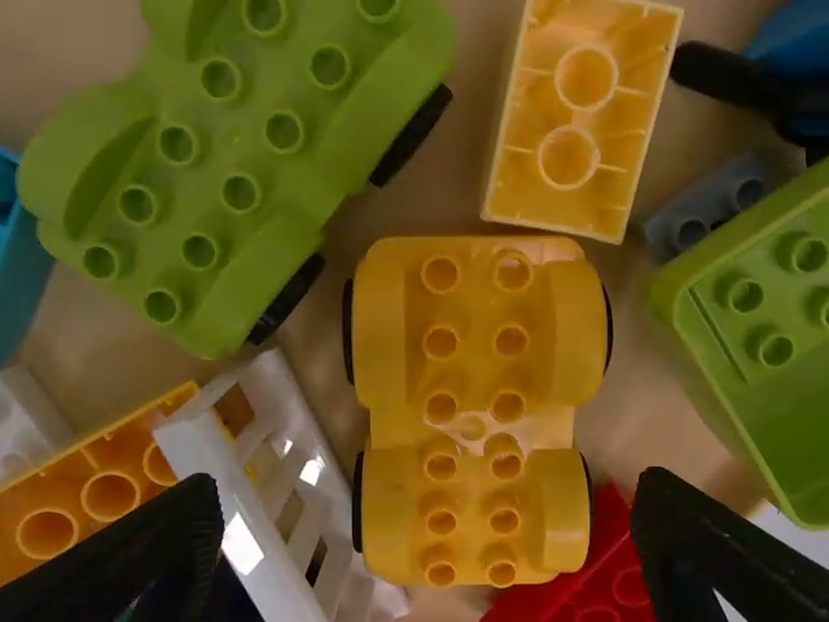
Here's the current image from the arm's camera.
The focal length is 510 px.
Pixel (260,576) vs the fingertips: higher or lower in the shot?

lower

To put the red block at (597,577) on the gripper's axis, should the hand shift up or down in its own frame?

down

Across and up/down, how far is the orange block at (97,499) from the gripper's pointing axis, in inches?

3.3 inches left and 1.0 inches down

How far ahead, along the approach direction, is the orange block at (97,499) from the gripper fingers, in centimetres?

2.3 centimetres

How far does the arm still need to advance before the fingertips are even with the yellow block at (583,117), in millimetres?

50 millimetres

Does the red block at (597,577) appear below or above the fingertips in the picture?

below

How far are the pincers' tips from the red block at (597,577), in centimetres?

7.5 centimetres

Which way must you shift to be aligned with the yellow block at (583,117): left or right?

right

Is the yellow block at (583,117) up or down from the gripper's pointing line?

up

